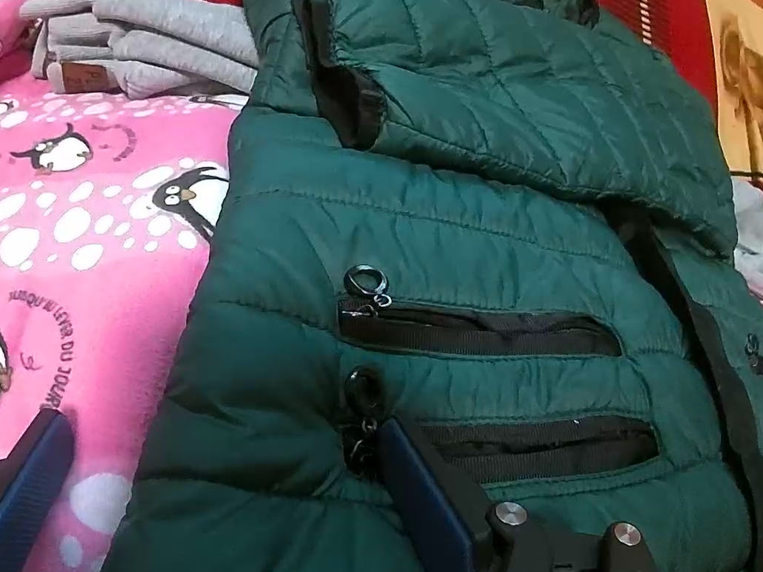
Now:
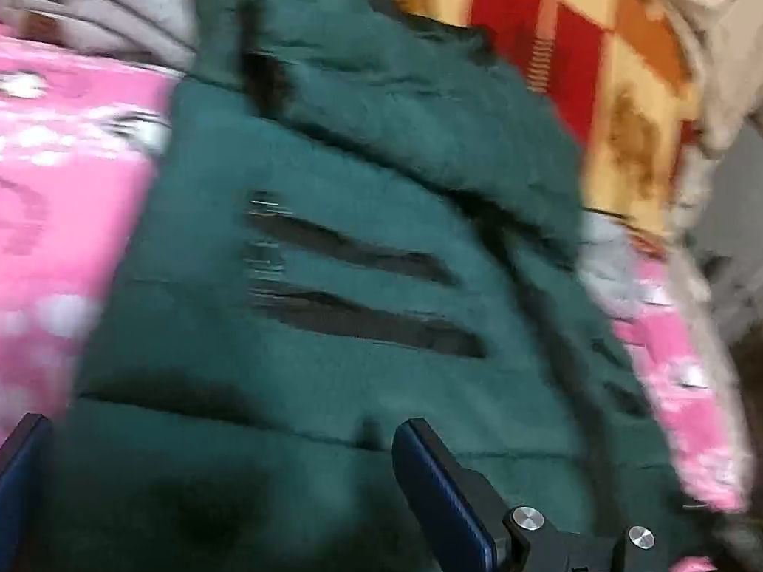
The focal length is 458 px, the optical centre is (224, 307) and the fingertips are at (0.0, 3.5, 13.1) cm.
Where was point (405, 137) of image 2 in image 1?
[524, 139]
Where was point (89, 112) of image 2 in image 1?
[137, 178]
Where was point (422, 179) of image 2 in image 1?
[555, 192]
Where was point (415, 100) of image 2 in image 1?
[526, 86]
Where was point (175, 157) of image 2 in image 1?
[238, 230]
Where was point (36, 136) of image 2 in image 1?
[74, 225]
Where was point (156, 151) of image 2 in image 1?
[212, 227]
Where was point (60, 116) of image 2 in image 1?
[104, 190]
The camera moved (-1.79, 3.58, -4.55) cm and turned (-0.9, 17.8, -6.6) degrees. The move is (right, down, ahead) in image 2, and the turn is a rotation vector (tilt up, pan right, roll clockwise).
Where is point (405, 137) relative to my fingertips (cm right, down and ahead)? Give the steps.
Match in image 1: (524, 139)
Lens distortion: large, but it mostly cancels out here
Without the rotation = (524, 139) rotated by (0.9, -17.8, 6.6) degrees = (366, 178)
Shift in y = 178 − 137 = 41 px
Pixels from centre = 178 − 307 = -129 px
Depth = (focal length × move down − pixels from centre × move ahead) ÷ shift = (458 × 3.58 − (-129) × (-4.55)) ÷ 41 = (1639.64 − 586.95) ÷ 41 = 1052.69 ÷ 41 = 25.7 cm
Right of the camera ≈ 11.3 cm
Down from the camera ≈ -10.6 cm
Offset = (right, down, depth) − fingertips = (11.3, -10.6, 25.7) − (0.0, 3.5, 13.1) = (11.3, -14.1, 12.6) cm
Between the fingers? no
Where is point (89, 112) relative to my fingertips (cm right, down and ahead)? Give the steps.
Match in image 1: (137, 178)
Lens distortion: too large to triangulate
Estimated depth ≈ 22.0 cm
Right of the camera ≈ -7.2 cm
Down from the camera ≈ -10.4 cm
Offset = (right, down, depth) − fingertips = (-7.2, -10.4, 22.0) − (0.0, 3.5, 13.1) = (-7.2, -13.9, 8.9) cm
Between the fingers? no
